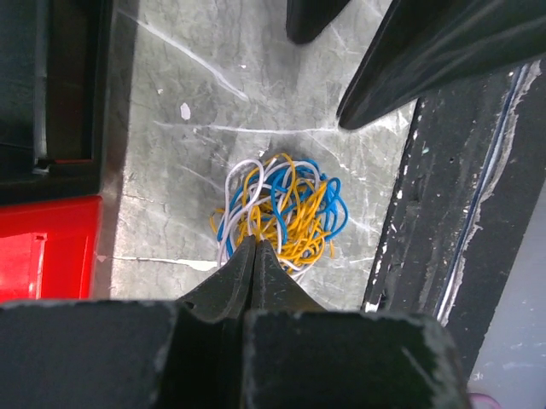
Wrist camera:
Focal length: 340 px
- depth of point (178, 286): 20.0 cm
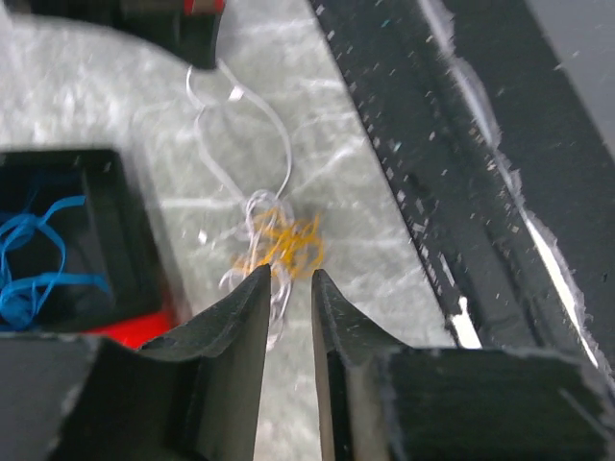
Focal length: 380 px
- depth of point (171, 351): 7.0 cm
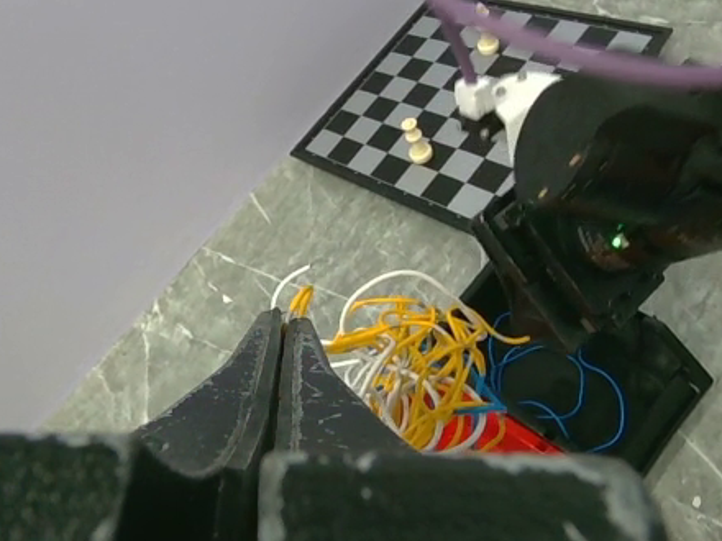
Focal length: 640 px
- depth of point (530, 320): 43.3 cm
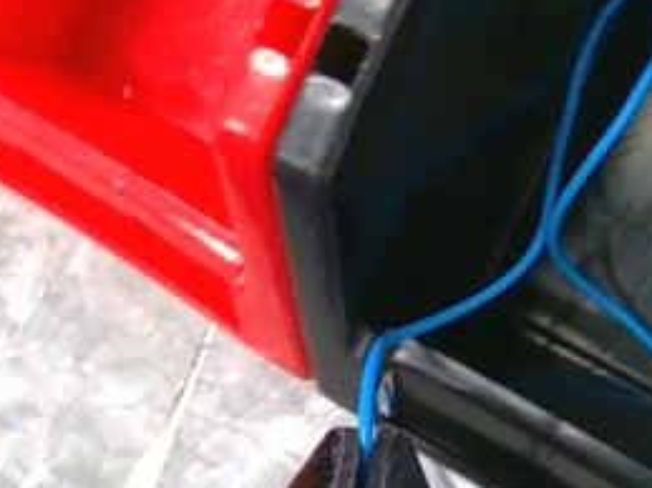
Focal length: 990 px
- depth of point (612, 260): 18.5 cm
